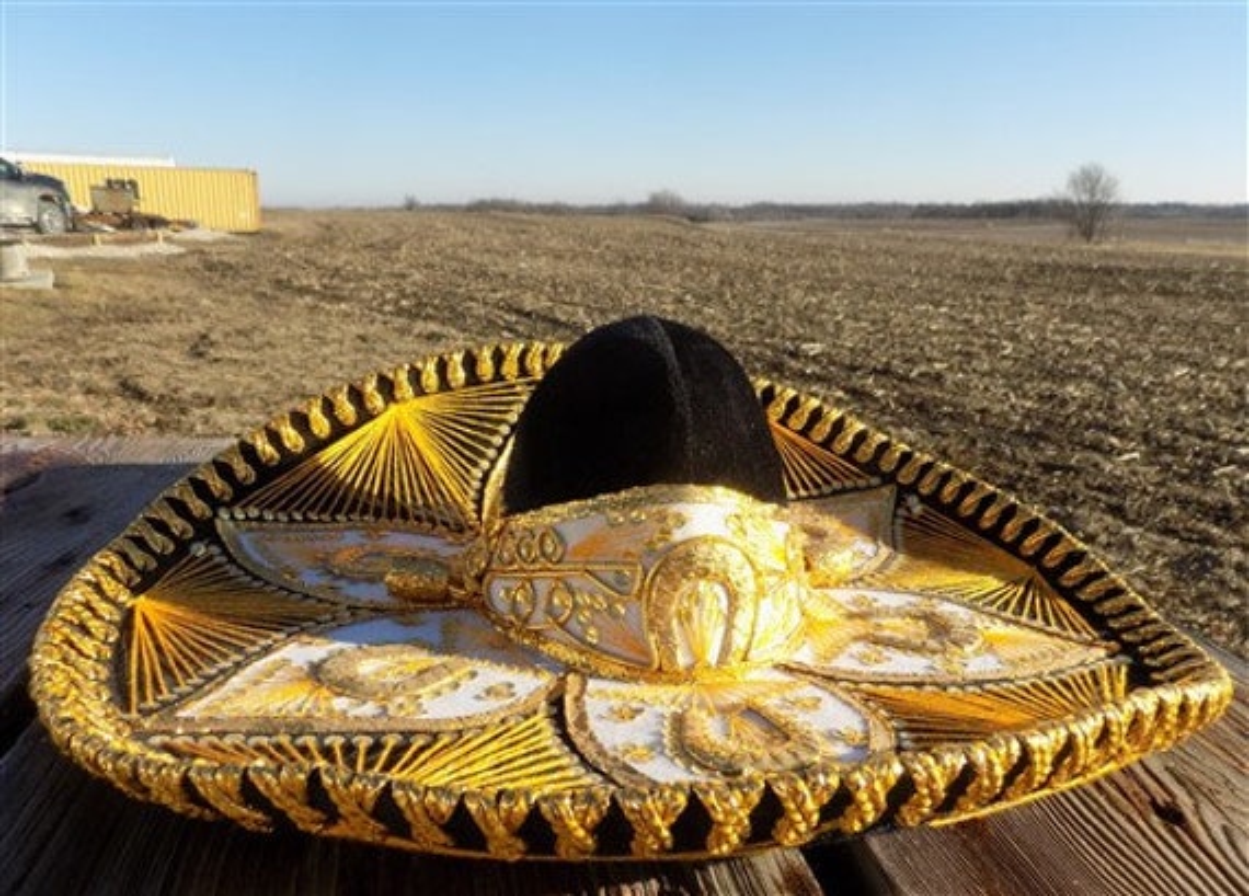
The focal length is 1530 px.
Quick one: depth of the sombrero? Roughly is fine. Approx. 810 millimetres
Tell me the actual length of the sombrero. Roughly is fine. Approx. 625 millimetres
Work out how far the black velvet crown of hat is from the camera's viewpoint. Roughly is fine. Approx. 825 millimetres
